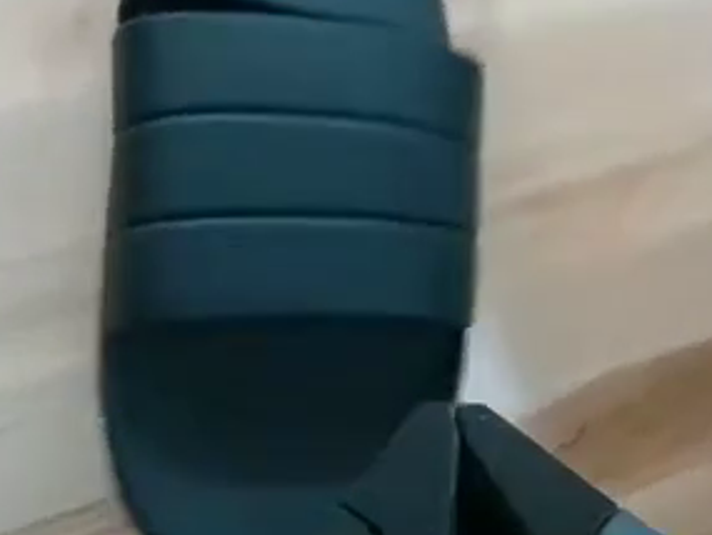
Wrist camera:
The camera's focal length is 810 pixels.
I need to know if pixel x=700, y=176 is closer than 20cm to the camera. (Y/N)
N

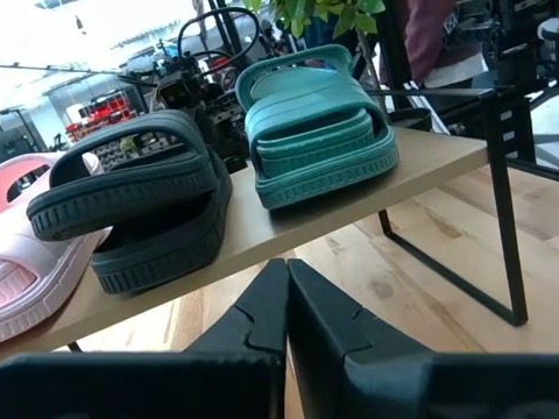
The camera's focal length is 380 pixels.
I need to know if pixel x=105, y=275 is closer than 30cm to the camera. (Y/N)
Y

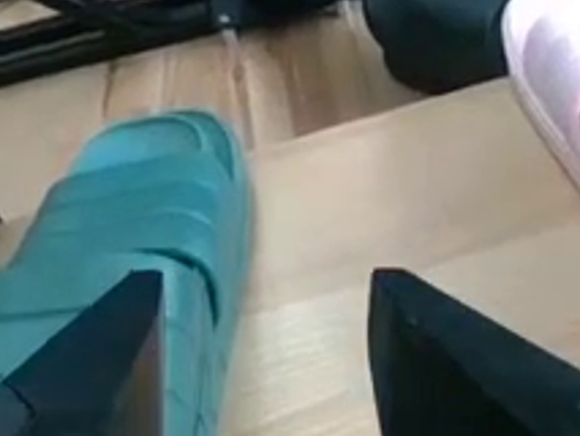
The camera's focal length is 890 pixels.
I need to know if pixel x=88, y=396 is closer than 17cm to the camera. (Y/N)
Y

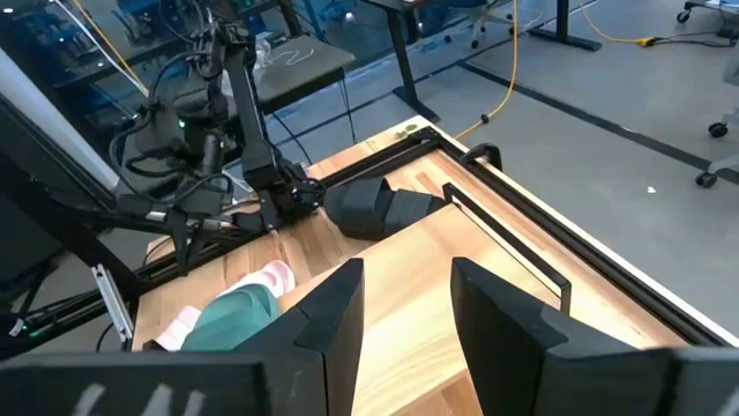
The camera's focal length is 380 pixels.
I need to know if pixel x=96, y=325 is closer than 50cm to the camera. (Y/N)
N

